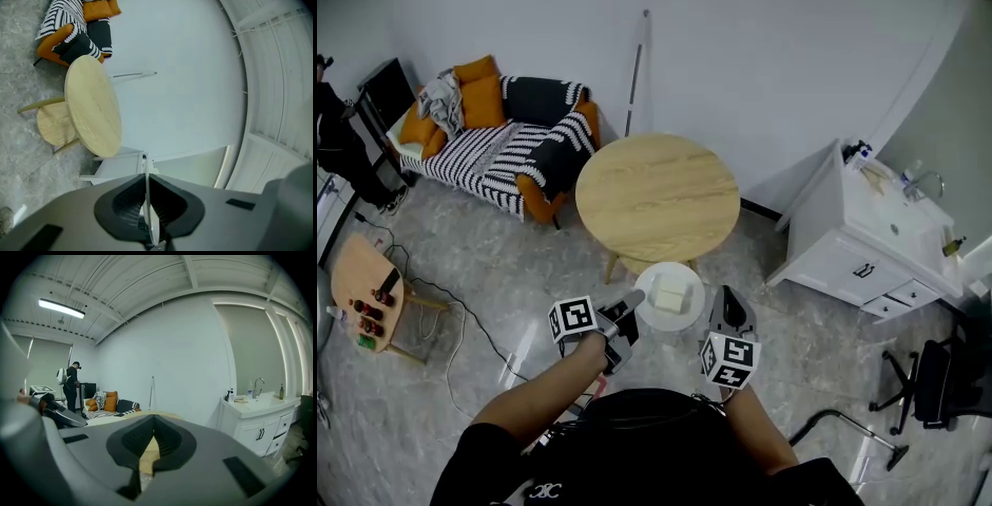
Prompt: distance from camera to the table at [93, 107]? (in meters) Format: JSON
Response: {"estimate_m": 0.322}

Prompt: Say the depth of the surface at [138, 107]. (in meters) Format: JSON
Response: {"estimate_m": 1.060}

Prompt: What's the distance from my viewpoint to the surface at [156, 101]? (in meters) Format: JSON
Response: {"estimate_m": 1.072}

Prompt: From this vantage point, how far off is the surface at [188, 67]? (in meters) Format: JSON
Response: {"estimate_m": 1.011}

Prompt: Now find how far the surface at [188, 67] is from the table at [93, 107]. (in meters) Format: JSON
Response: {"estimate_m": 1.169}

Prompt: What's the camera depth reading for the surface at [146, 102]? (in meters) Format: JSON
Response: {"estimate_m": 1.059}

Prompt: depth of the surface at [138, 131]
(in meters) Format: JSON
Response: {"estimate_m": 1.135}

